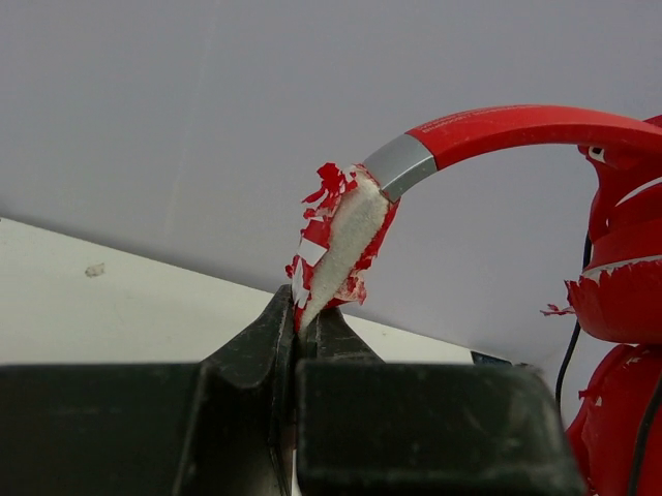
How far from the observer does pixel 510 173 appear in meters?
0.552

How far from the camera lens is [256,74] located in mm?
463

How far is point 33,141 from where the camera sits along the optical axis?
523mm

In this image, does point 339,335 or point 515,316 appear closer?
point 339,335

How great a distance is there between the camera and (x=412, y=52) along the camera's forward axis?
0.448 meters

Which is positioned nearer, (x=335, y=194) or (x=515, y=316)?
(x=335, y=194)

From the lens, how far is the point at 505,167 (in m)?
0.546

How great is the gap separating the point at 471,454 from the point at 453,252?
2.160 feet

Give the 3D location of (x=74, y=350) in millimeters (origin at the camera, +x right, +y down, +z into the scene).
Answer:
(-328, 131, 531)

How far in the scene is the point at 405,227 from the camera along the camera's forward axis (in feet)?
2.041

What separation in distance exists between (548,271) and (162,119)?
2.103 feet

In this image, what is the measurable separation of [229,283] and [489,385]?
0.691 metres

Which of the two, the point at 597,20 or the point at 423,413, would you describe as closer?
the point at 423,413

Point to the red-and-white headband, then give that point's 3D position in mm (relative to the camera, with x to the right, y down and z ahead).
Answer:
(497, 127), at (42, -30, 97)

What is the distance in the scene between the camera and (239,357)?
0.275 feet

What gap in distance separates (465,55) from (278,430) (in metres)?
0.480

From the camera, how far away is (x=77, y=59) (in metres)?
0.451

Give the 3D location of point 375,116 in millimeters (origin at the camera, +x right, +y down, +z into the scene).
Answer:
(65, -167, 497)
